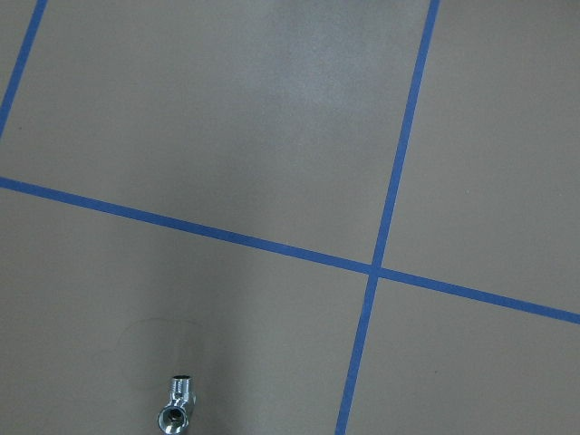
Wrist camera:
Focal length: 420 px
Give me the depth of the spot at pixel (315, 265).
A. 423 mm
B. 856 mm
A.

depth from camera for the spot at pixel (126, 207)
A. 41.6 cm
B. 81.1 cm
A.

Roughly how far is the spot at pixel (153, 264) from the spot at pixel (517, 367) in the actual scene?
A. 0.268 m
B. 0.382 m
B.

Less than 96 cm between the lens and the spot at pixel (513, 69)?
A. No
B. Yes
B.

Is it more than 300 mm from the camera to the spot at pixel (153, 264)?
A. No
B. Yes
B.

